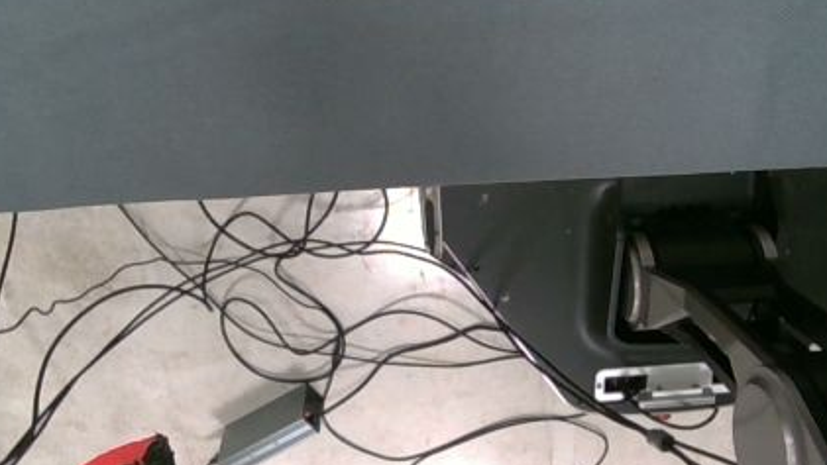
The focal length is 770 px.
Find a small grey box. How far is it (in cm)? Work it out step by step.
Pixel: (283, 420)
Edge pixels: (219, 456), (321, 401)
Apparent span = √((321 - 219)² + (456 - 401)²) = 116 px
Real span ≈ 21.3 cm
Depth = focal length × real span / apparent span = 770 × 21.3 / 116 = 141.4 cm
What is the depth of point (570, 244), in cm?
91.6
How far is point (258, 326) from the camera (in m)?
1.328
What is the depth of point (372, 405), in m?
1.445
